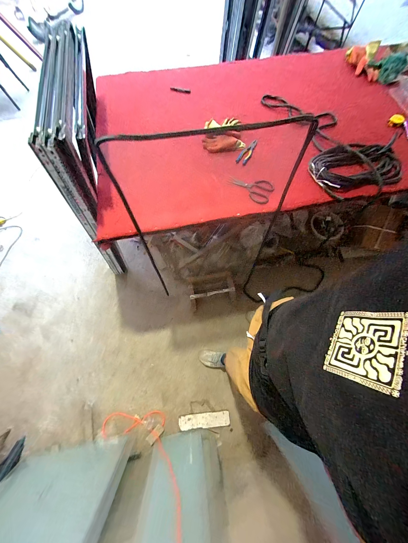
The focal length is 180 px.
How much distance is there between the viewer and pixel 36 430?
1282 millimetres

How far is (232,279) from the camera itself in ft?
5.414

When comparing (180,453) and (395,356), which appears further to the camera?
(180,453)

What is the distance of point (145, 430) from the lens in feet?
4.180

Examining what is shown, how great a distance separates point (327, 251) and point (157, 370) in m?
1.842

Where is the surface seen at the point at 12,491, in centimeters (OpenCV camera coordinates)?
(-129.9, 149.3, 124.1)

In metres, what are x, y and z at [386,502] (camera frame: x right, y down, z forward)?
(0.216, 0.274, 0.217)

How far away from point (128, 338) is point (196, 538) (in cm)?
107.2

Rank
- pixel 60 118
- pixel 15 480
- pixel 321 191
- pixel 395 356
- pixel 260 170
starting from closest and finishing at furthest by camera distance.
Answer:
pixel 395 356 < pixel 60 118 < pixel 321 191 < pixel 260 170 < pixel 15 480

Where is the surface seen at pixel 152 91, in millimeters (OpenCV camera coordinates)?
(-339, -1193, 1210)

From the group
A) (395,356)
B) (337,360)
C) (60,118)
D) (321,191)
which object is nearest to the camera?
(395,356)

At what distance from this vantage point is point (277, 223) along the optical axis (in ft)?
4.773

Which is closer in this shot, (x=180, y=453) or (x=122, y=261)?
(x=180, y=453)

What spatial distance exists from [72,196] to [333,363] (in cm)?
99.0

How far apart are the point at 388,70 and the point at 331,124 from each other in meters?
0.863

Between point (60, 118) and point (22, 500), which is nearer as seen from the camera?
point (60, 118)

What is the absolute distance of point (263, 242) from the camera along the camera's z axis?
1.530 metres

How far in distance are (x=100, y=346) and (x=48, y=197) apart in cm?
163.4

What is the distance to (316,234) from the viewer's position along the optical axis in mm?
1617

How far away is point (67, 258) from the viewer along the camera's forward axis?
159.5 cm

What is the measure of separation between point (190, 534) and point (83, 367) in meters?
1.160

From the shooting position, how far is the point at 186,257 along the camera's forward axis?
5.551 feet

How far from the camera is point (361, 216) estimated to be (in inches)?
65.57
